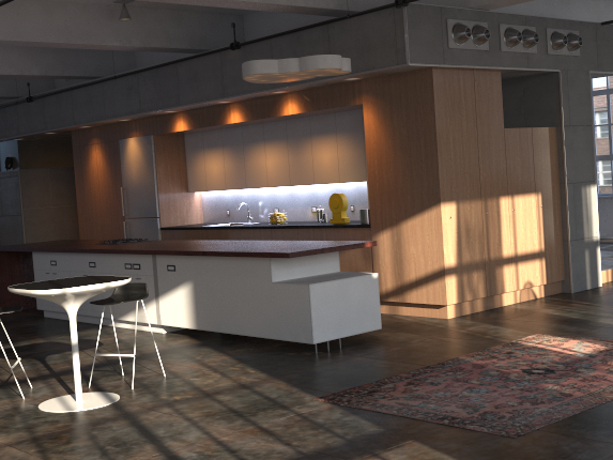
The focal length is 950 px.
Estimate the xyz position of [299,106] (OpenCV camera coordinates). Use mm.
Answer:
(-94, -1531, 11720)

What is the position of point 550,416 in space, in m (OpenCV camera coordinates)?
(1.55, 1.19, 6.03)

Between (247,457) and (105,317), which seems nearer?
(247,457)

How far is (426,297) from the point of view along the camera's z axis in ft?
34.1

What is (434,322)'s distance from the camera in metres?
10.1

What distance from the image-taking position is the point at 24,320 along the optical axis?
12685 millimetres

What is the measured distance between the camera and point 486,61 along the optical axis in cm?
1050

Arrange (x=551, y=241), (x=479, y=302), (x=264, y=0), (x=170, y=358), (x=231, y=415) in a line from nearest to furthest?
(x=231, y=415)
(x=170, y=358)
(x=264, y=0)
(x=479, y=302)
(x=551, y=241)

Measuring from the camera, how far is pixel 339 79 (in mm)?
10703

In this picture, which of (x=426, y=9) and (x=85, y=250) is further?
(x=85, y=250)

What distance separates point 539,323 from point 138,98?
6.82 metres

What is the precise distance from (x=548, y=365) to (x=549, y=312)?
9.17ft

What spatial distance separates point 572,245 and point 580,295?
0.66 m

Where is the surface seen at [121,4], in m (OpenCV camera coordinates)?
(-2.33, -2.83, 11.92)

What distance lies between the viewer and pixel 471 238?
10.5 m

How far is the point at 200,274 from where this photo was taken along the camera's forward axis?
9.93m

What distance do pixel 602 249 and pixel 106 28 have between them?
8450 millimetres

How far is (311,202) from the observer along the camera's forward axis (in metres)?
12.9

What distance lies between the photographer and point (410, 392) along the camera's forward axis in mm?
6960

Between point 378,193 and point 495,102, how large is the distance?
1.69 m

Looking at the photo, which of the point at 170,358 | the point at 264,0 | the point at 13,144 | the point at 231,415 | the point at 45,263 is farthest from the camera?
the point at 13,144

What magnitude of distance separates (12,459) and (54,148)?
39.7 feet
